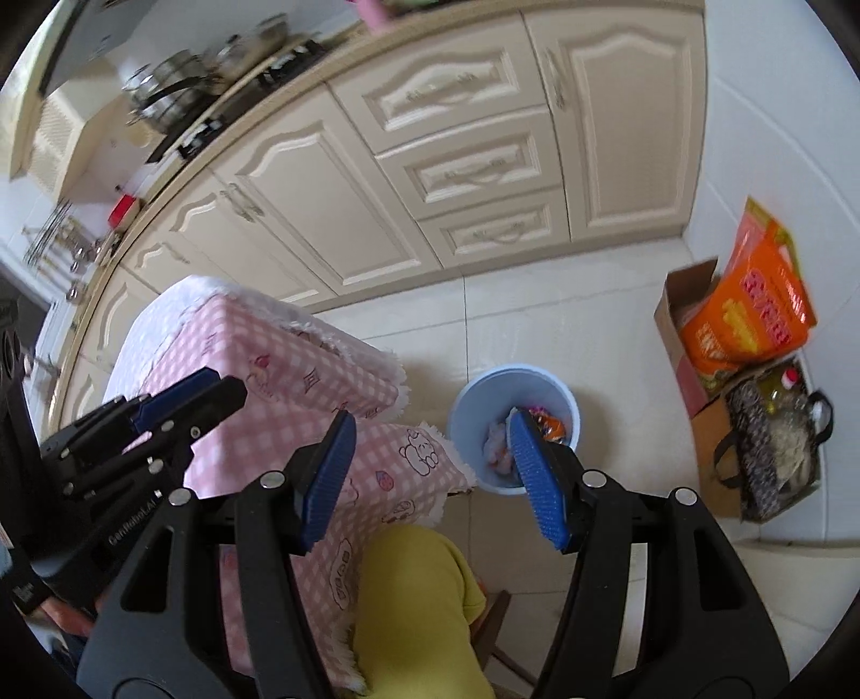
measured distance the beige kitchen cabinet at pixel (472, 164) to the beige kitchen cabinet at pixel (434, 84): 22.0 cm.
